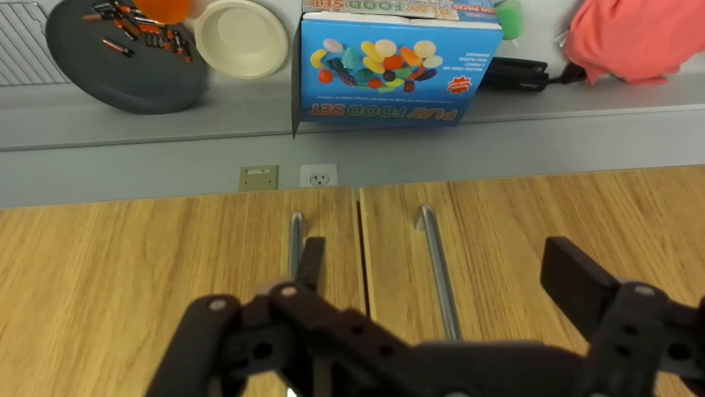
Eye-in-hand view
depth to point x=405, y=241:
25 centimetres.
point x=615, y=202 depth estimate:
27 centimetres.
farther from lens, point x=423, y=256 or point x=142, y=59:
Point x=142, y=59.
